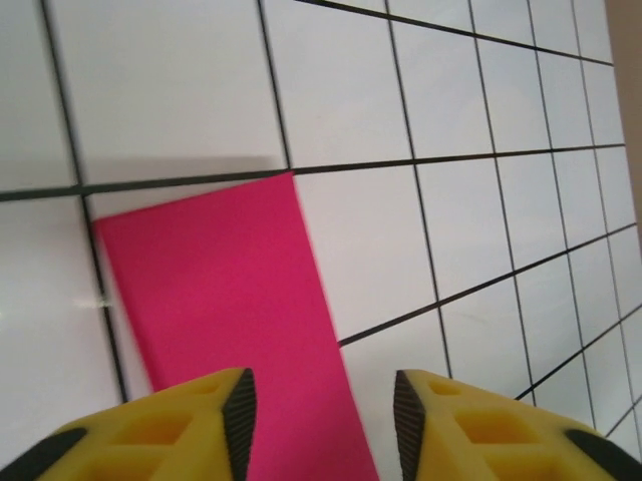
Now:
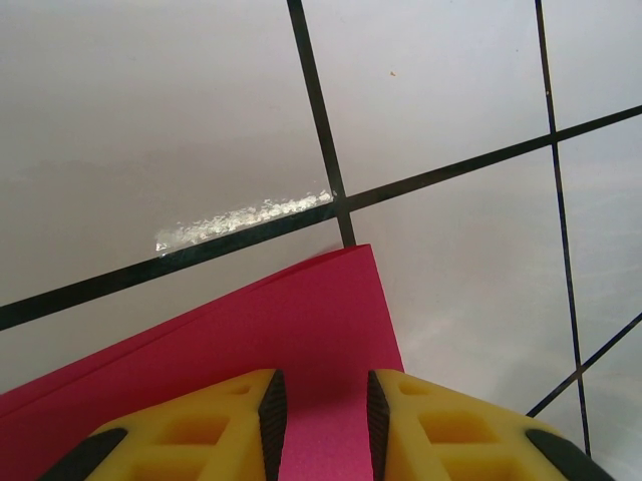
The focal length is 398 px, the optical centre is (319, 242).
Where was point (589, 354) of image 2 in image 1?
[445, 295]
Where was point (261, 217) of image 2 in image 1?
[253, 168]
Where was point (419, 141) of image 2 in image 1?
[331, 149]
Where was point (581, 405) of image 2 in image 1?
[441, 326]
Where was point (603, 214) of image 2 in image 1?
[452, 211]
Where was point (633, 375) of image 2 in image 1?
[483, 321]
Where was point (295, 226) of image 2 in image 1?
[267, 175]
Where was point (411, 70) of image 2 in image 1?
[328, 116]
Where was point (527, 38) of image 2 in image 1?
[395, 109]
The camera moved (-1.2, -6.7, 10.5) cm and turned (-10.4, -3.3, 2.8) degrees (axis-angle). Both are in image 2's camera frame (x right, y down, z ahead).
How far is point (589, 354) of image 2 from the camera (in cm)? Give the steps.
In image 1: (445, 295)
Lens distortion: small
With the camera's turn undone = (445, 295) rotated by (10.4, 3.3, -2.8) degrees = (471, 216)
Shift in y = 216 − 354 = -138 px
Pixels from centre = 216 − 242 = -26 px
Depth = (focal length × move down − pixels from centre × move ahead) / shift = (398 × (-6.7) − (-26) × 10.5) / (-138) = (-2666.6 − (-273)) / (-138) = -2393.6 / (-138) = 17.3 cm
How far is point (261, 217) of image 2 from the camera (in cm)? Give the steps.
In image 1: (253, 168)
Lens distortion: small
With the camera's turn undone = (253, 168) rotated by (10.4, 3.3, -2.8) degrees = (268, 94)
Shift in y = 94 − 217 = -123 px
Pixels from centre = 94 − 242 = -148 px
Depth = (focal length × move down − pixels from centre × move ahead) / shift = (398 × (-6.7) − (-148) × 10.5) / (-123) = (-2666.6 − (-1554)) / (-123) = -1112.6 / (-123) = 9.0 cm
